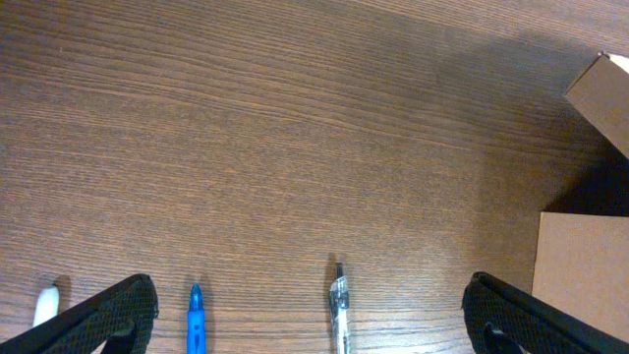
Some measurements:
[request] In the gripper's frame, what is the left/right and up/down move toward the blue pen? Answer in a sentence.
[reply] In its own frame, the gripper should go toward the blue pen by 8.0 cm to the left and 10.2 cm down.
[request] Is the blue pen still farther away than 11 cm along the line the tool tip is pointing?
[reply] No.
